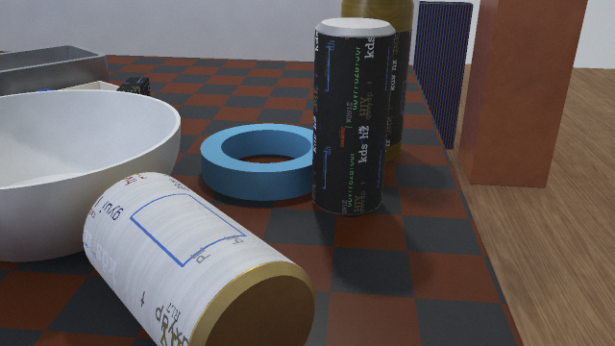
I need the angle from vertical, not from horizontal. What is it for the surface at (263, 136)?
Around 0 degrees.
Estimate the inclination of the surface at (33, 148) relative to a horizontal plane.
Around 56 degrees.
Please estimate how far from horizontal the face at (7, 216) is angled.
Around 78 degrees.
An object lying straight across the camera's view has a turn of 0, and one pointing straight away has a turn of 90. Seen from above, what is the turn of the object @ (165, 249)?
Around 50 degrees.
